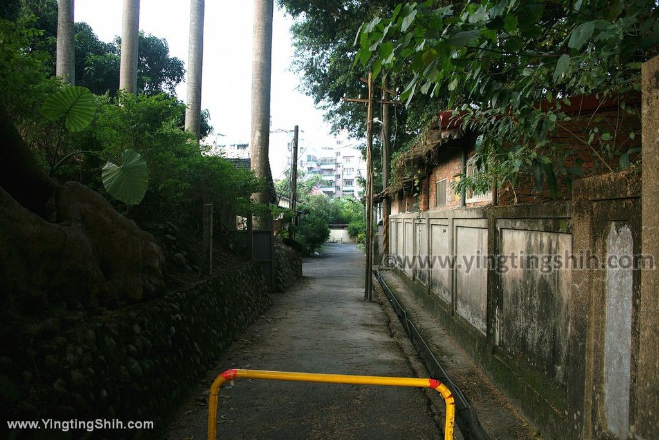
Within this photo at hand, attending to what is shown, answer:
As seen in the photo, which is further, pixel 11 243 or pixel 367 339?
pixel 367 339

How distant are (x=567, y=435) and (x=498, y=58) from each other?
2797 millimetres

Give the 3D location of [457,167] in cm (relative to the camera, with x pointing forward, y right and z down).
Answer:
(920, 258, -105)

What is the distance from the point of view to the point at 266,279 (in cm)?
1279

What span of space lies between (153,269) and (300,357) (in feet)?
8.26

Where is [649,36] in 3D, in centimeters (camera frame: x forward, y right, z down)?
(250, 175, -100)

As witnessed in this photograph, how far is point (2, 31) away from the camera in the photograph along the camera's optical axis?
441cm

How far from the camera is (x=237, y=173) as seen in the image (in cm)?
1042

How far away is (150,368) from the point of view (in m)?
4.00

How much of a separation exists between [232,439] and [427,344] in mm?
3914

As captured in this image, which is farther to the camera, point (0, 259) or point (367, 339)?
point (367, 339)

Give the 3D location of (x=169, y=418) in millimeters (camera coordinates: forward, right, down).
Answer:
(4184, -1464, 1814)

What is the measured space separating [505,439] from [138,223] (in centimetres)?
545

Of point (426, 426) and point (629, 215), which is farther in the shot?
point (426, 426)

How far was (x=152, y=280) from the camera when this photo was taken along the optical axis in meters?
5.04

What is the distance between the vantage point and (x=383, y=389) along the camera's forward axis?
5.20m

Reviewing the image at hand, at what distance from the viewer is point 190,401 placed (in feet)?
15.4

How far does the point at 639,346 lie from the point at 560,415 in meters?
1.41

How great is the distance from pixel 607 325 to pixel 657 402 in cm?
61

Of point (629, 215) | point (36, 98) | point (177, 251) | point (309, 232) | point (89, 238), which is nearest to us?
point (629, 215)

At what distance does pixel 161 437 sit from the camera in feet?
12.7

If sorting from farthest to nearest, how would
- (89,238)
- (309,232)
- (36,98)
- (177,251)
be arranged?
(309,232) → (177,251) → (36,98) → (89,238)

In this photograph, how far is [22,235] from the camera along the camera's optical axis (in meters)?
3.30
